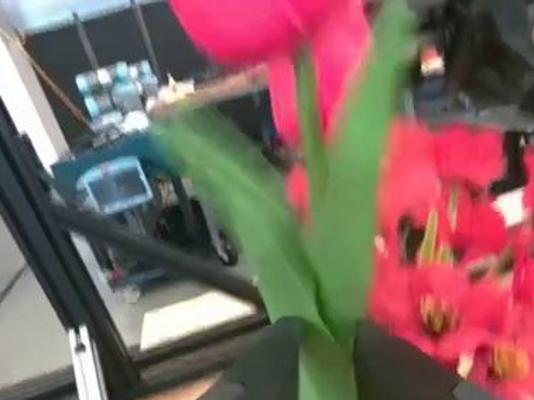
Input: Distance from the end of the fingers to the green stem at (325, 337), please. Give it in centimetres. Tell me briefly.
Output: Measured from the fingertips, the green stem at (325, 337) is 0.2 cm away.
